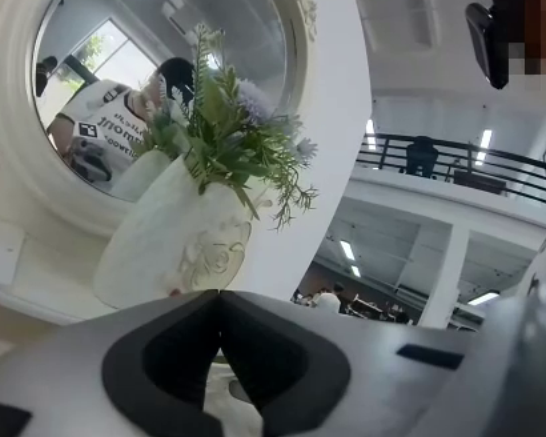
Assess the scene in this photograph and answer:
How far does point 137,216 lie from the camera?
17.9 cm

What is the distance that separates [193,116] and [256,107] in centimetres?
7.0

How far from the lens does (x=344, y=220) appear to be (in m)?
4.07

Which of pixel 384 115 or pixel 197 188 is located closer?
pixel 197 188

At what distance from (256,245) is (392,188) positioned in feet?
9.09

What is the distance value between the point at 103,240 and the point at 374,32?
5.58 metres

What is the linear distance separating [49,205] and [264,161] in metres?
0.25

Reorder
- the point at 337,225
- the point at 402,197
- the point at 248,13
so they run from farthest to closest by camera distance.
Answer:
the point at 337,225 > the point at 402,197 > the point at 248,13

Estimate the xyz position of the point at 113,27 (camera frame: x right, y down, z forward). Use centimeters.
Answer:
(-19.2, -25.2, 13.6)

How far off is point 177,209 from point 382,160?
139.04 inches

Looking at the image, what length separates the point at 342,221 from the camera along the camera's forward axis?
411.6 centimetres

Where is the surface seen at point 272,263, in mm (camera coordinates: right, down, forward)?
(0, 131, 600)

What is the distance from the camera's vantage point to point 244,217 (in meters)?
0.39

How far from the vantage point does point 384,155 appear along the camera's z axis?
10.166 feet

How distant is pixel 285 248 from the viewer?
2.083ft

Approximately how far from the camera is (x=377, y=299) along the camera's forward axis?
19.732 feet

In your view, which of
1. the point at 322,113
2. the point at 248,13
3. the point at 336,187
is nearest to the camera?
the point at 248,13

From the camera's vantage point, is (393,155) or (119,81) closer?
(119,81)

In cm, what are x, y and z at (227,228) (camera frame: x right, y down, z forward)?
(-8.6, 2.0, 37.4)

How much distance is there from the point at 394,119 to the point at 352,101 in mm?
5213

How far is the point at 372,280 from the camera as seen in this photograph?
6.02 meters

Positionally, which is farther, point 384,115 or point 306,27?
point 384,115

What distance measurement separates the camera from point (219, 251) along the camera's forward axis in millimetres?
355
